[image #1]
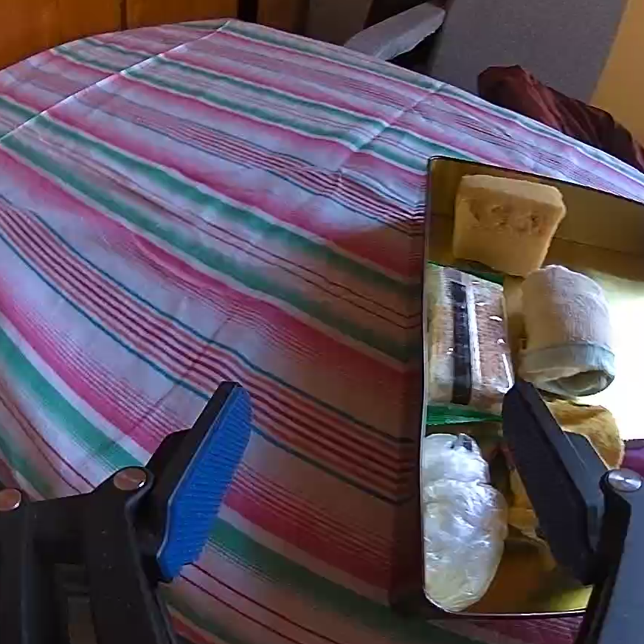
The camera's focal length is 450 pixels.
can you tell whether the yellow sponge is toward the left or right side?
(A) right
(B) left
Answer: (A)
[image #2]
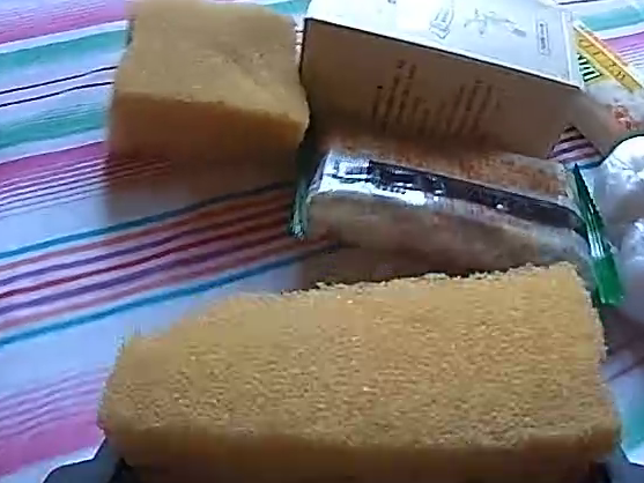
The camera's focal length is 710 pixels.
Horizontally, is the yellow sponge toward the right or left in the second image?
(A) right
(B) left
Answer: (B)
